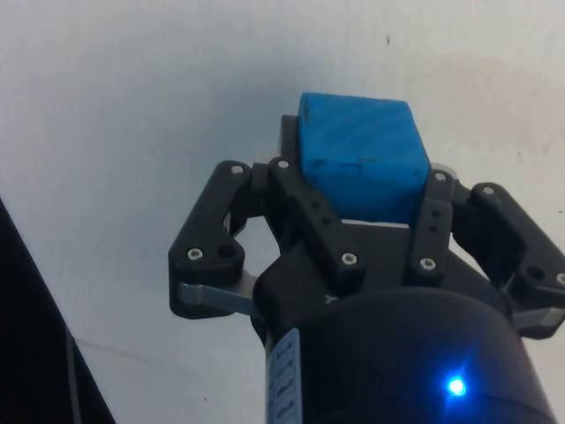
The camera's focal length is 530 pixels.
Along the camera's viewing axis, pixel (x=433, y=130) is 360 millimetres out.
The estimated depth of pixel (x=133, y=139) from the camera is 379 millimetres.
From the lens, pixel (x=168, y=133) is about 374 millimetres away.
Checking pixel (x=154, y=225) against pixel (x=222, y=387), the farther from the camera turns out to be pixel (x=222, y=387).
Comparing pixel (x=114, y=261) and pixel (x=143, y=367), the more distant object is pixel (x=143, y=367).
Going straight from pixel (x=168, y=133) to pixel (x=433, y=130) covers 181 millimetres.
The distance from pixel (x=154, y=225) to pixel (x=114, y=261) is 62 millimetres.
